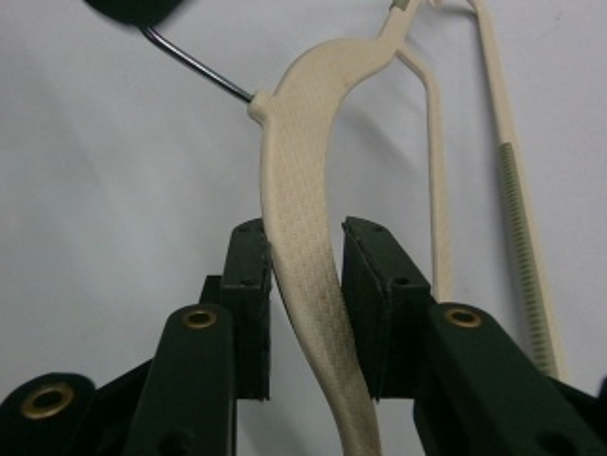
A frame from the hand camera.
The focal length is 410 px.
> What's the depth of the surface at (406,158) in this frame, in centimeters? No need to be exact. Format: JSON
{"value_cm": 19}
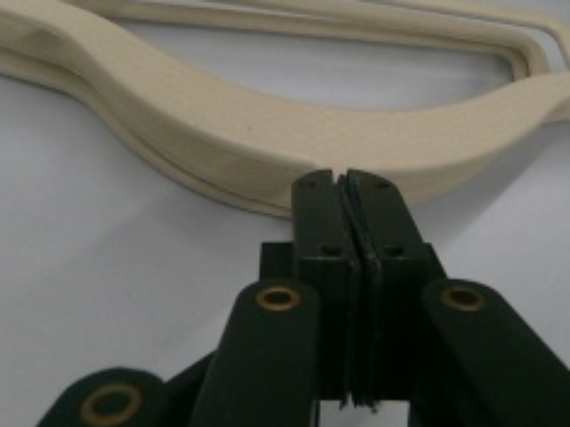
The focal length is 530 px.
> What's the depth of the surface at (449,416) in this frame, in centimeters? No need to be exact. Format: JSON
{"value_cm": 7}
